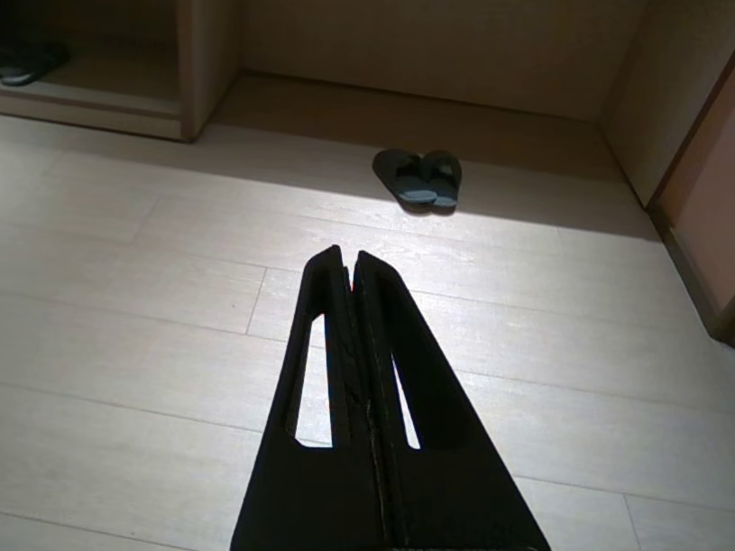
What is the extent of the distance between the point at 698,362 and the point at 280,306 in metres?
0.786

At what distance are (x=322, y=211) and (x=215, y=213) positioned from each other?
0.242 m

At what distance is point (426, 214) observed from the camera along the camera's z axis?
1392 mm

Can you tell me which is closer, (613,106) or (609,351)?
(609,351)

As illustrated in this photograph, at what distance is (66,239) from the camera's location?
3.673ft

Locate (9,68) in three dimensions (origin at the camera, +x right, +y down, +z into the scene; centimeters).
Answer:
(-94.8, -54.9, 144.9)

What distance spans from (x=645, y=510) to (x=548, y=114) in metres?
1.374

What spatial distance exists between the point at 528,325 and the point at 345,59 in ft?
3.679

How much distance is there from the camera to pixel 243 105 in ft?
5.527

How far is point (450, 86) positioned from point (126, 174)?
106.8 cm

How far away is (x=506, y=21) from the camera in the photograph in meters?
1.775

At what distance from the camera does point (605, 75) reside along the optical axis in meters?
1.854

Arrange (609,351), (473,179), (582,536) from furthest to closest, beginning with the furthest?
(473,179) → (609,351) → (582,536)

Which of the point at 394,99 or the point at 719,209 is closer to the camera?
the point at 719,209

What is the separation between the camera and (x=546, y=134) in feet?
5.978

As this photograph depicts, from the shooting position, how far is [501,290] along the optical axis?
4.003 feet

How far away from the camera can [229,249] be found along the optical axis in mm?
1182

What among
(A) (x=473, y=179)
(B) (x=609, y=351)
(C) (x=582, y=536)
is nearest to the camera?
(C) (x=582, y=536)

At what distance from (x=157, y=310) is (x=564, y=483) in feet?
2.374

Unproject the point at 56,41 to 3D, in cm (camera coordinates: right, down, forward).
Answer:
(-90.8, -68.3, 161.2)

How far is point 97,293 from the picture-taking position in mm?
1023

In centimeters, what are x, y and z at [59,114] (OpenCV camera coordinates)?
(-81.1, -42.6, 145.3)
